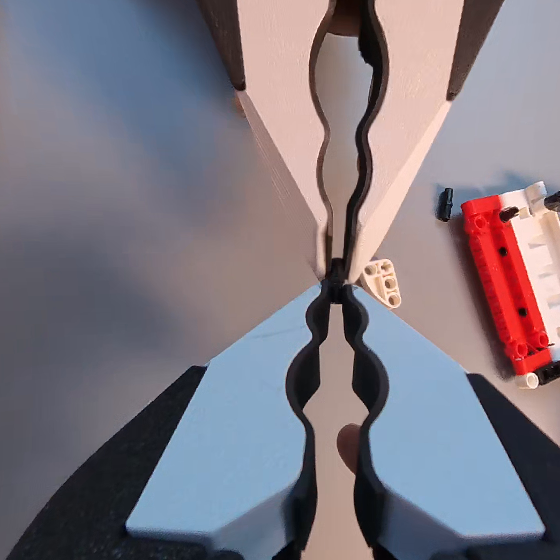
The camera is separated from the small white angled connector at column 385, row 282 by 20.5 centimetres.
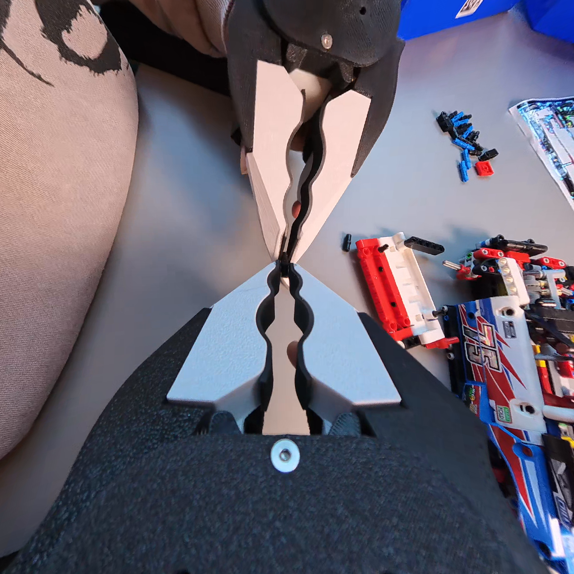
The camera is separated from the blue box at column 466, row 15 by 32.5 centimetres.
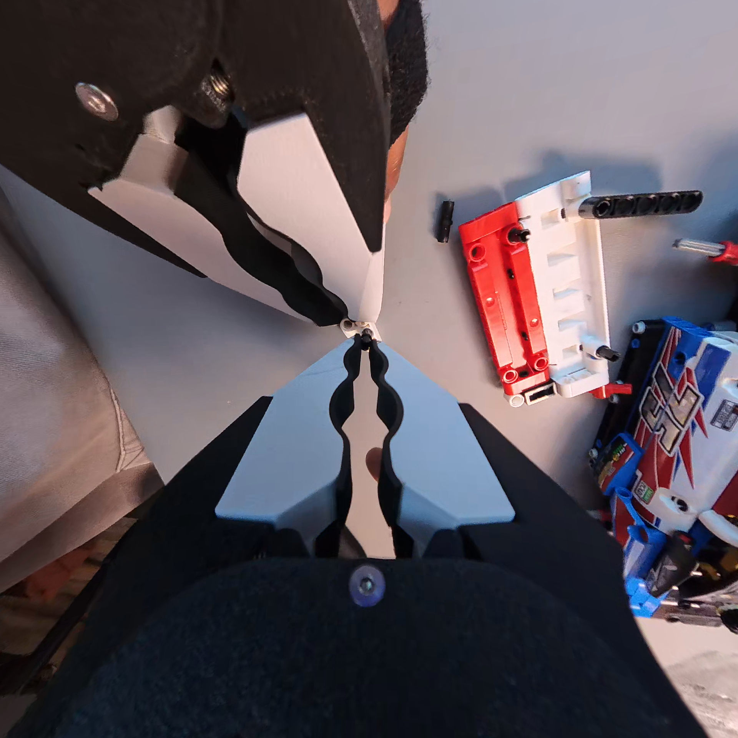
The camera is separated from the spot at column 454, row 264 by 14.5 centimetres.
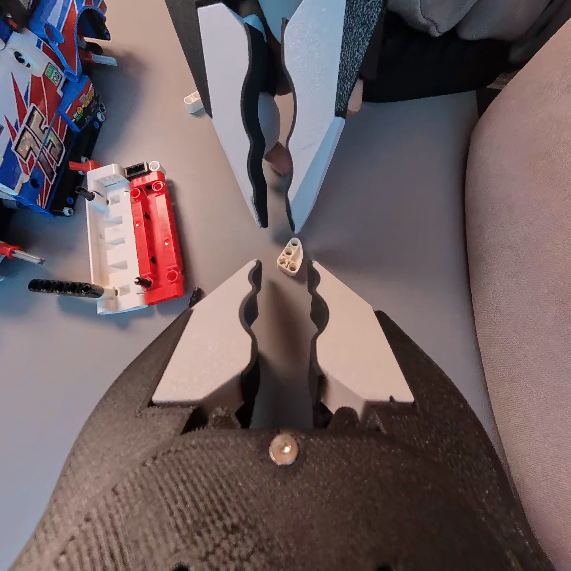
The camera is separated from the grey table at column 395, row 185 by 19.2 centimetres.
